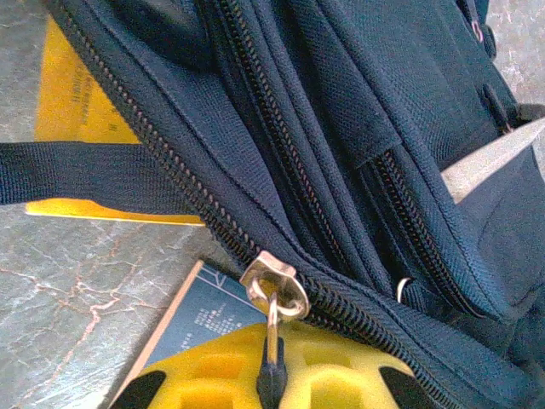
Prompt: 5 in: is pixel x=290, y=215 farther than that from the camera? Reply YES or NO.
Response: NO

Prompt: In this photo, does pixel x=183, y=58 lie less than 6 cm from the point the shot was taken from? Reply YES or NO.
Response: NO

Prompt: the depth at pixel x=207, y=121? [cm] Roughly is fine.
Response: Approximately 9 cm

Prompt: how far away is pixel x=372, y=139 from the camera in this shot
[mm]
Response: Approximately 93 mm

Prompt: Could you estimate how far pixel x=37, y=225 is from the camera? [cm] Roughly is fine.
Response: Approximately 16 cm

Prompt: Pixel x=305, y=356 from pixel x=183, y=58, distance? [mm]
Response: Approximately 79 mm

